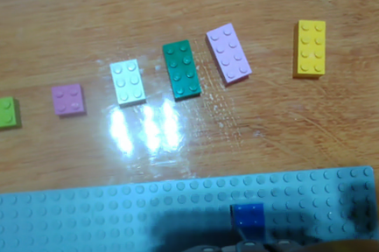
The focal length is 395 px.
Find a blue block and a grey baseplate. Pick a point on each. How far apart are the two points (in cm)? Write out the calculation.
Blue block: pixel (247, 216), depth ≈ 22.1 cm
Grey baseplate: pixel (74, 232), depth ≈ 22.6 cm
Offset across the image ≈ 9.8 cm
Depth offset = 22.6 - 22.1 = 0.5 cm
Distance = √(offset across the image² + depth offset²) = √(9.8² + 0.5²) = 9.8 cm
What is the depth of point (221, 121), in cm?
23.8
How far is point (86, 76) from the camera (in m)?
0.236
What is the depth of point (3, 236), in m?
0.224
